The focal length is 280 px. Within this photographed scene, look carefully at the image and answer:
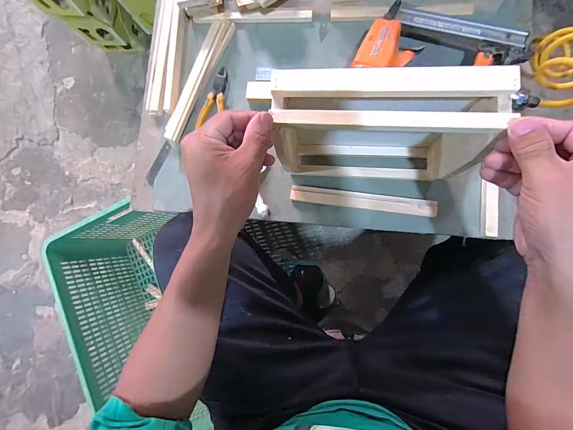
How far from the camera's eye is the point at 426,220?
0.450 metres

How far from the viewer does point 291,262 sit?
923mm

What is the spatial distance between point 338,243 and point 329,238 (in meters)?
0.034

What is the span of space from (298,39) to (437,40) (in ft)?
0.761

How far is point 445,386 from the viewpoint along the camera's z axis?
38.1 cm

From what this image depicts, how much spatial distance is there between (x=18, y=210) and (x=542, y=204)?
1.509 metres

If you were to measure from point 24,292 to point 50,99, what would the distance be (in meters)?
0.757

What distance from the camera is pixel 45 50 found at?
1.129m

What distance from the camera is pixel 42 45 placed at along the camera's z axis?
113.0 cm

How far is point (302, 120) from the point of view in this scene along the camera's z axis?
0.925 feet

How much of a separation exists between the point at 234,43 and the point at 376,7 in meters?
0.256

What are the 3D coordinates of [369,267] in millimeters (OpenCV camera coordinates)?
(264, 167, 899)

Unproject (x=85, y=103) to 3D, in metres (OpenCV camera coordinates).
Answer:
(-0.784, -0.435, 1.094)

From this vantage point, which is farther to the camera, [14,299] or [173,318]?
[14,299]

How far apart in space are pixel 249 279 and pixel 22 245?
1132 mm

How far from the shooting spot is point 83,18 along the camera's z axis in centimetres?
89.8

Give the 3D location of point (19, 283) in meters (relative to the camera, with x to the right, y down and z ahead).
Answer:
(-1.022, 0.264, 1.082)

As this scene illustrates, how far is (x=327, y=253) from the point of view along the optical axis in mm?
929

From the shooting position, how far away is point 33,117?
1113mm

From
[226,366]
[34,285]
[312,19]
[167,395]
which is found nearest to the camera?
[167,395]

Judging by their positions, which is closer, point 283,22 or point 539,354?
point 539,354

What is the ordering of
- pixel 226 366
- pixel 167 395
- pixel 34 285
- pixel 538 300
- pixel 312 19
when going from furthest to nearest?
1. pixel 34 285
2. pixel 312 19
3. pixel 226 366
4. pixel 167 395
5. pixel 538 300

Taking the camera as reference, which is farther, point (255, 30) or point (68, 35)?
point (68, 35)
